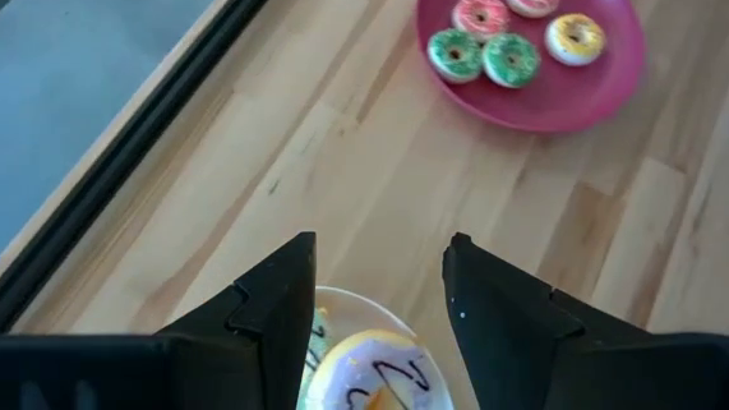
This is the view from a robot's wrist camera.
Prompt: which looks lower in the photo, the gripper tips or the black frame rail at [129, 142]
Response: The gripper tips

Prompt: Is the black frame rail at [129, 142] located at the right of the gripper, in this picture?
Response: Nope

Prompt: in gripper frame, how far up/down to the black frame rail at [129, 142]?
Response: 28 millimeters down

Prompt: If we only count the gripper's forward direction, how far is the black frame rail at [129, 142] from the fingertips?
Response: 234 millimeters

